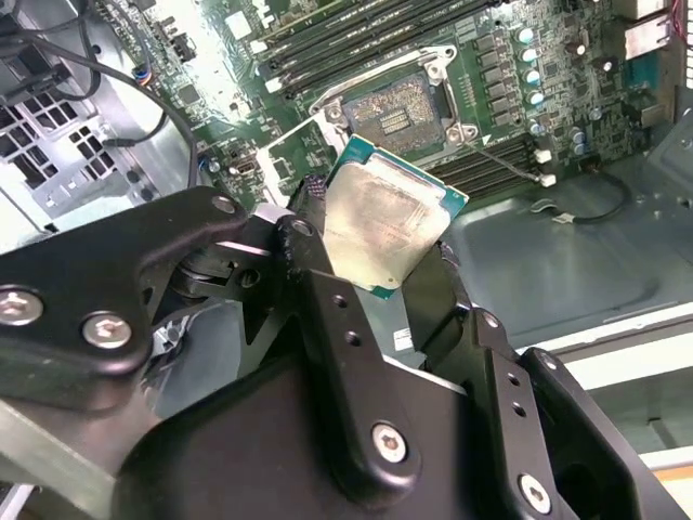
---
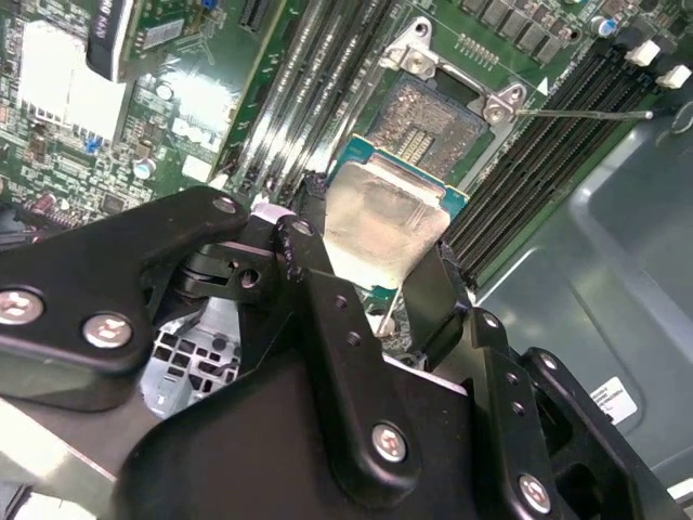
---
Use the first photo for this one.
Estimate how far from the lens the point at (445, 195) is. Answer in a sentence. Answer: From the lens, the point at (445, 195) is about 14.2 centimetres away.
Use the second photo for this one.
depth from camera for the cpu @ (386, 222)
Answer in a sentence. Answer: Looking through the camera, the cpu @ (386, 222) is about 14.5 centimetres away.
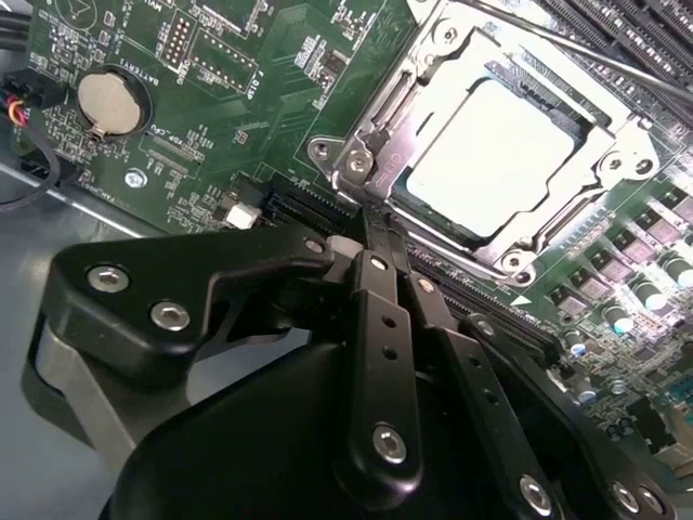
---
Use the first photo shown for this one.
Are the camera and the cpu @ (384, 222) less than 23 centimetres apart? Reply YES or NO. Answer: YES
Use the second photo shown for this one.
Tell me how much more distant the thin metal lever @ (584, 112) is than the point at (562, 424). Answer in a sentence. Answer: The distance from the camera to the thin metal lever @ (584, 112) exceeds that to the point at (562, 424) by 10.9 centimetres.
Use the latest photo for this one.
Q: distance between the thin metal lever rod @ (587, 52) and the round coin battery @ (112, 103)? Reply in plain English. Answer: Straight-line distance, the thin metal lever rod @ (587, 52) to the round coin battery @ (112, 103): 14.7 centimetres.
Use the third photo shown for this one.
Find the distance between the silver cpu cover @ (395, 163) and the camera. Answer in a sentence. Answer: The distance between the lens and the silver cpu cover @ (395, 163) is 14.1 centimetres.
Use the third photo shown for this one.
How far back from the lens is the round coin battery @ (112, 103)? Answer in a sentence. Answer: The image puts the round coin battery @ (112, 103) at a depth of 13.7 centimetres.
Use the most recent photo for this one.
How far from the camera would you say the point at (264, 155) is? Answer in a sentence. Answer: The camera sees the point at (264, 155) at a depth of 15.0 centimetres.
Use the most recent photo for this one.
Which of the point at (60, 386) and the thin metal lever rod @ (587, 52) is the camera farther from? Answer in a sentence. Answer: Of the point at (60, 386) and the thin metal lever rod @ (587, 52), the one with the larger depth is the thin metal lever rod @ (587, 52).
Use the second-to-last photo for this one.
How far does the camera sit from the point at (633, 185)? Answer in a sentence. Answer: The camera sees the point at (633, 185) at a depth of 20.7 centimetres.
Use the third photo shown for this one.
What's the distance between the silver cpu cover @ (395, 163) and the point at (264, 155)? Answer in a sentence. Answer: A string stretched from the silver cpu cover @ (395, 163) to the point at (264, 155) would measure 4.6 centimetres.
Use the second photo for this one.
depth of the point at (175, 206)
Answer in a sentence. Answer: The range from the camera to the point at (175, 206) is 9.4 centimetres.
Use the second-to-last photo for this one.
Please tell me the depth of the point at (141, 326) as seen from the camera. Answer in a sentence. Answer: The camera sees the point at (141, 326) at a depth of 6.4 centimetres.
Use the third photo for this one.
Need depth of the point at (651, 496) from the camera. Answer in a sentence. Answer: The point at (651, 496) is at a depth of 8.0 centimetres.
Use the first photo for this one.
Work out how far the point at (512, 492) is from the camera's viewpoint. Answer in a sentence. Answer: The range from the camera to the point at (512, 492) is 6.4 centimetres.
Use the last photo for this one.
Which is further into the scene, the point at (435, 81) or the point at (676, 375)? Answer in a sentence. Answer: Checking the point at (435, 81) against the point at (676, 375), the farther from the camera turns out to be the point at (676, 375).
